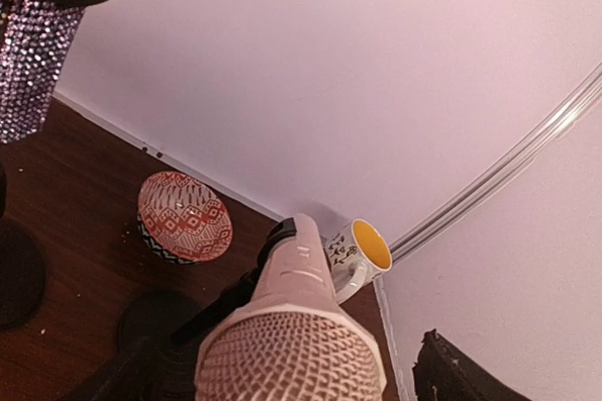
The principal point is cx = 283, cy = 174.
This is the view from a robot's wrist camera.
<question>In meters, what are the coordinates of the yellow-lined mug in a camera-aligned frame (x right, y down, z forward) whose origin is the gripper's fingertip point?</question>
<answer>0.096, 0.048, 0.342</answer>
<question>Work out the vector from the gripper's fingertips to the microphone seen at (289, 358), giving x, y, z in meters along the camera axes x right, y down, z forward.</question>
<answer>0.000, -0.013, -0.022</answer>
